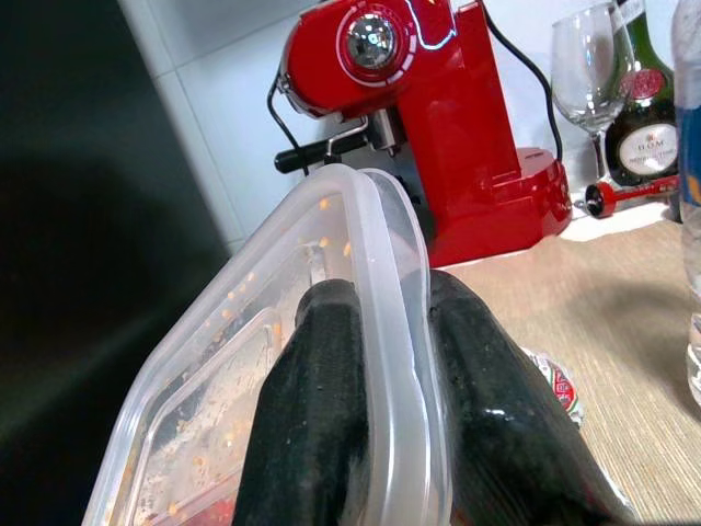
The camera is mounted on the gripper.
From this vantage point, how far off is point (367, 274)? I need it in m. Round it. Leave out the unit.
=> 0.08
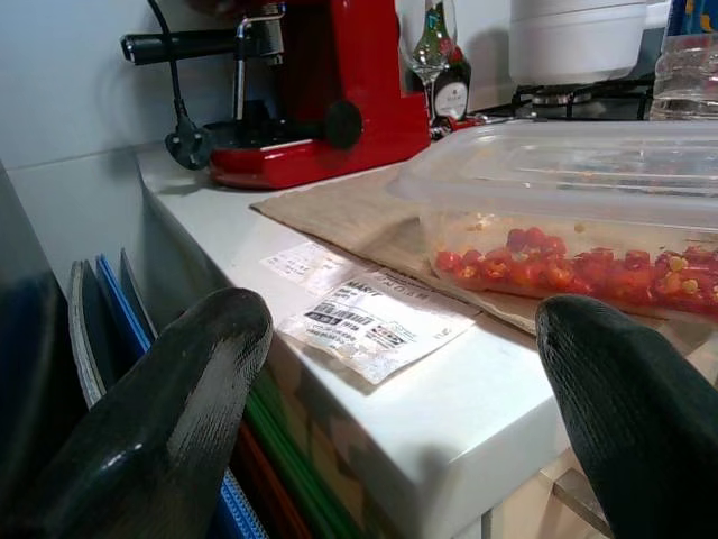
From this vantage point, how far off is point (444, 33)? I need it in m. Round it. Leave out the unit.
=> 0.65
